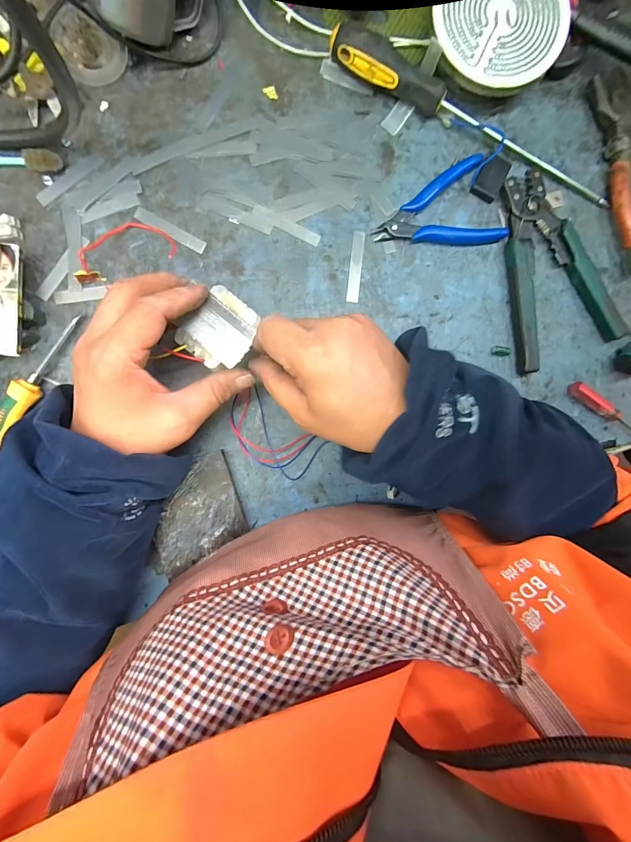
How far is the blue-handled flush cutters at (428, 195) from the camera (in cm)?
33.7
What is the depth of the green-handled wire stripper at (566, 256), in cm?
34.9
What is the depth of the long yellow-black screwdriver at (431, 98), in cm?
33.0
